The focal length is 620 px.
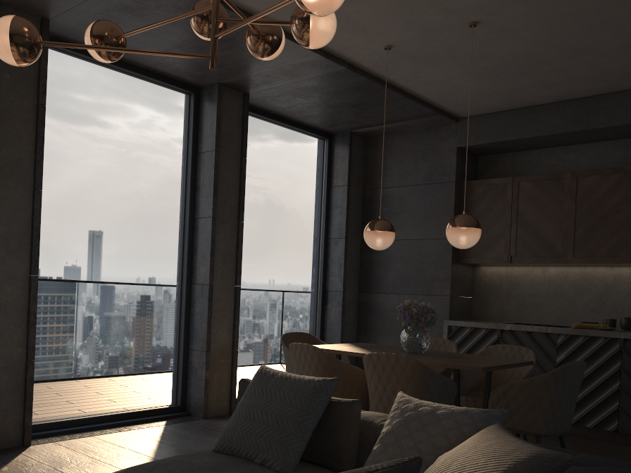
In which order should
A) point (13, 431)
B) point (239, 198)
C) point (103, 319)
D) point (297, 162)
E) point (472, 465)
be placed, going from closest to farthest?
point (472, 465)
point (13, 431)
point (103, 319)
point (239, 198)
point (297, 162)

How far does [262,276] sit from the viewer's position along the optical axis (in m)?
6.44

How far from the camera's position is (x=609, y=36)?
4.50m

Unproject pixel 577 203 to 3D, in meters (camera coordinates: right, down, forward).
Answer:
(2.44, -0.31, 5.84)

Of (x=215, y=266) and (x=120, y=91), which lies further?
(x=215, y=266)

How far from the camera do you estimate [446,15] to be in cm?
431

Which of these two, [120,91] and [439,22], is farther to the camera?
[120,91]

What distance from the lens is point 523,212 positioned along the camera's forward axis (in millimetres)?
6176

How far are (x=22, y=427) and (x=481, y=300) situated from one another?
15.2 ft

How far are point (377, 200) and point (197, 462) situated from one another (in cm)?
486

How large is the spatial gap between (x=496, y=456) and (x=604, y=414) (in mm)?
3874

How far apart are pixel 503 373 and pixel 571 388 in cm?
114

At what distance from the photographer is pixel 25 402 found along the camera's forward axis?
14.0 feet

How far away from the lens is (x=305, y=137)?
23.0 feet

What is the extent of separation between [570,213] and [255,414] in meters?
4.18

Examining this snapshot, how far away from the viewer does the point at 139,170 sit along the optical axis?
17.7ft

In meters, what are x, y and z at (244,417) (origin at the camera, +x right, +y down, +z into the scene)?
(-0.33, 0.85, 2.86)

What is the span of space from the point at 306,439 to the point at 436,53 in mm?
3377

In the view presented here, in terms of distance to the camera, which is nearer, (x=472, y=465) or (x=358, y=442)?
(x=472, y=465)

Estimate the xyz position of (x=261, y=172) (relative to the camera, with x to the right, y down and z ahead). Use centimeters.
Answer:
(-55, -66, 648)

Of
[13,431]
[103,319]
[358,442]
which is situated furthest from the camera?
[103,319]

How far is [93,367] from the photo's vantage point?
16.3ft

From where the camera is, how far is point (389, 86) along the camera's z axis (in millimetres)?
5669
